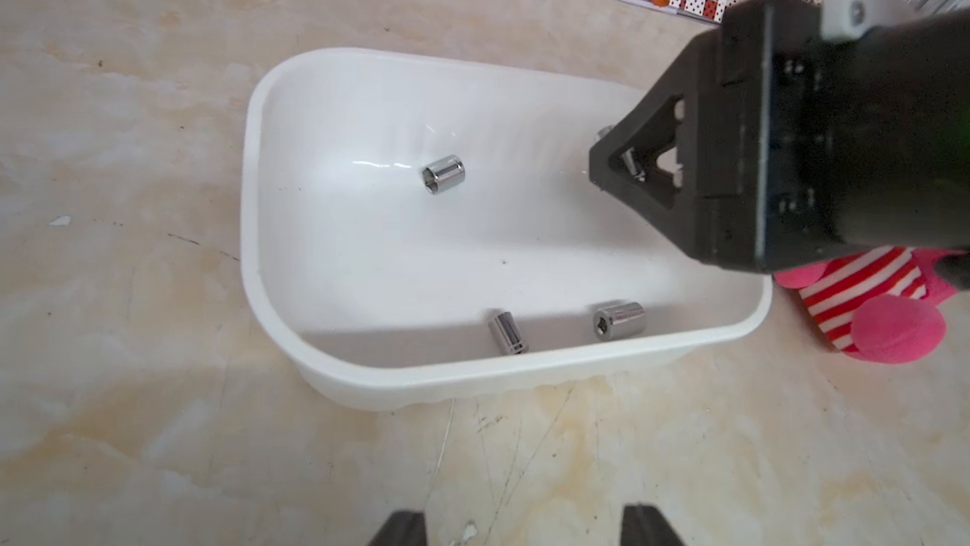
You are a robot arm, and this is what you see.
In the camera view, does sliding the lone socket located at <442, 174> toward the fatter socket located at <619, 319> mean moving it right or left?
right

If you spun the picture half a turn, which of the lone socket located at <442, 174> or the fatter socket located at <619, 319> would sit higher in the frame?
the fatter socket

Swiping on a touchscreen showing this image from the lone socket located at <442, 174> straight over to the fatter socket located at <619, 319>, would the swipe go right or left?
right

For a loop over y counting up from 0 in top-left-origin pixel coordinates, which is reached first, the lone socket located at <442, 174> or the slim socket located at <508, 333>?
the lone socket

